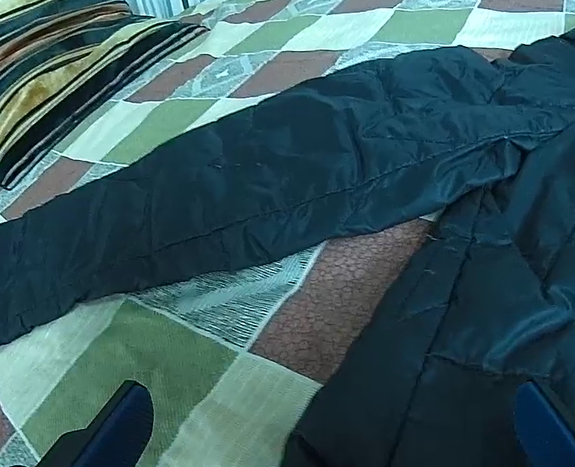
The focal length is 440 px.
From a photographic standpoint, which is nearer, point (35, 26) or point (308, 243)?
point (308, 243)

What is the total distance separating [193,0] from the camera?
2.799 ft

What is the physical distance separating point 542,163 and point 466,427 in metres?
0.14

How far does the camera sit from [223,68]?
1.566 feet

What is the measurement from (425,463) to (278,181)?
0.560 ft

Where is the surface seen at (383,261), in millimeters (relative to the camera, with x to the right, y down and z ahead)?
(46, 13, 207)

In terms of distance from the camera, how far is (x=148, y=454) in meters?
0.17

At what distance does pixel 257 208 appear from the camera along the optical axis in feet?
0.78

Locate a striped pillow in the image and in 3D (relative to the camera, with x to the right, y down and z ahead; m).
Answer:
[42, 46], at (-0.372, -0.286, 0.553)

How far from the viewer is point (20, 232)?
31.0 centimetres

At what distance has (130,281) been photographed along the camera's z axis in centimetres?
24.5

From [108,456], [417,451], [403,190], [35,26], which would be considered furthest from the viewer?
[35,26]

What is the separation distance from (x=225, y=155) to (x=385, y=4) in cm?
33.8

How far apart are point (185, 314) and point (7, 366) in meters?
0.14

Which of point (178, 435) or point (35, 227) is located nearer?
point (178, 435)

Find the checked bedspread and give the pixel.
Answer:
[163,372]

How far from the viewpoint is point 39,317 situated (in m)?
0.25

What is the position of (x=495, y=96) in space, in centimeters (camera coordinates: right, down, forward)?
(12.7, -8.8, 24.5)

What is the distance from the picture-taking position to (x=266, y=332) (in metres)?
0.20
